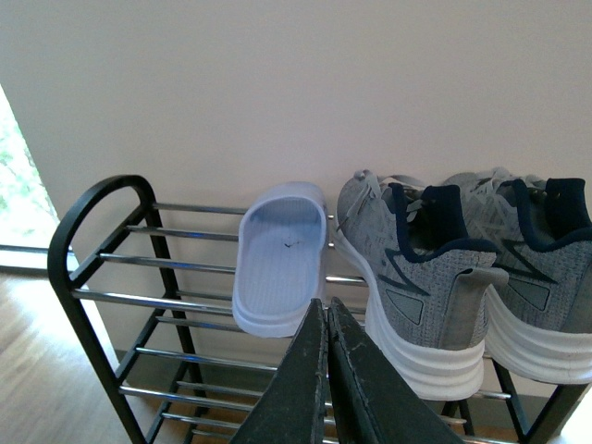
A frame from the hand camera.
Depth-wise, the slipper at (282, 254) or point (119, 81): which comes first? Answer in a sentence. The slipper at (282, 254) is in front.
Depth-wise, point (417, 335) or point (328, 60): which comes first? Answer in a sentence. Point (417, 335) is in front.
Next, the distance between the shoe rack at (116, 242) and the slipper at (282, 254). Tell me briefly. Somewhere around 21.7cm.
